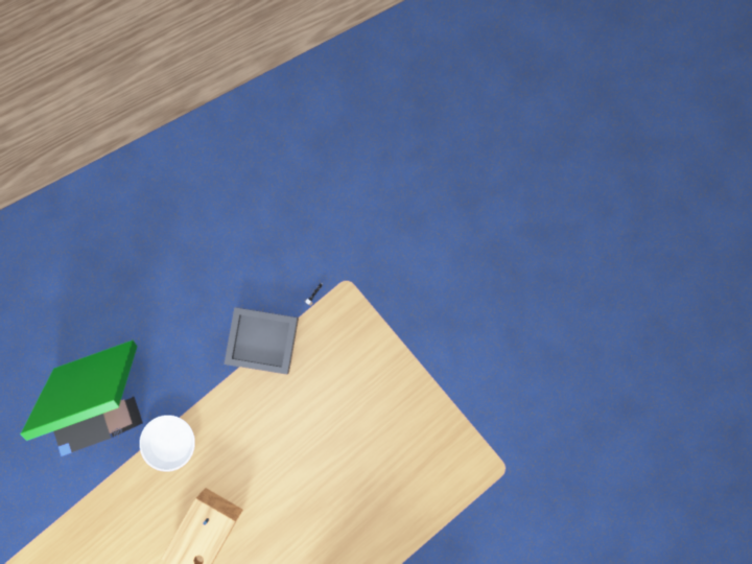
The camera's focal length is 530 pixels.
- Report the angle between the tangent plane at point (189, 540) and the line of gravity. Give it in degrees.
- 90°
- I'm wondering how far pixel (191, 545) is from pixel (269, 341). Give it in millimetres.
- 257 mm
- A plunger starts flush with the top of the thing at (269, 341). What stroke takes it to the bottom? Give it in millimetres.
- 9 mm
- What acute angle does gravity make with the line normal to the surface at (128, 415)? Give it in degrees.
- 90°
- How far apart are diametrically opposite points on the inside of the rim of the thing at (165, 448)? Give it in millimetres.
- 65 mm
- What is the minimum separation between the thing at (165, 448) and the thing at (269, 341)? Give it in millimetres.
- 87 mm
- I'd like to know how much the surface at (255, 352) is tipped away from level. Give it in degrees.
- 0°
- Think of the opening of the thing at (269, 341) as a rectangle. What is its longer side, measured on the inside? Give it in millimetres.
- 64 mm
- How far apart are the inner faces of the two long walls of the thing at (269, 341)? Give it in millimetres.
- 56 mm
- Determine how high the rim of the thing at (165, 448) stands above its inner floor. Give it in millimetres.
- 11 mm
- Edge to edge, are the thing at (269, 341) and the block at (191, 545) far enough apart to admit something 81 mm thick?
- yes
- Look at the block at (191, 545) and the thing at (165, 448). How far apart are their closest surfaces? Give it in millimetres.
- 40 mm
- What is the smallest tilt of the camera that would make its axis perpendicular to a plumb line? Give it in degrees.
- 86°
